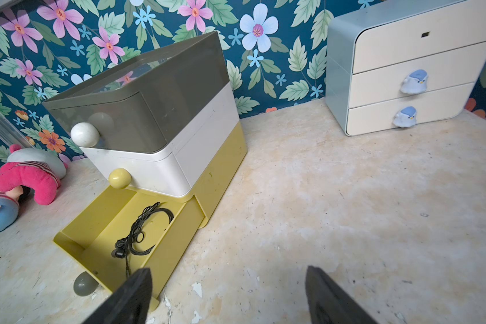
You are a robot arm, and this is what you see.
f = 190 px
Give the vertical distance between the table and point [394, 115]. 2.6cm
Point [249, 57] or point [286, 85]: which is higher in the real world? Point [249, 57]
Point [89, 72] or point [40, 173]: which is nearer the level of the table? Point [40, 173]
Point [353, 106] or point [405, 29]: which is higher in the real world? Point [405, 29]
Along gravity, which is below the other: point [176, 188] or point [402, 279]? Point [402, 279]
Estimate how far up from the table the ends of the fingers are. 15.1cm
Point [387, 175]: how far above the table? 0.0cm
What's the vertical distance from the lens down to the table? 24.6cm
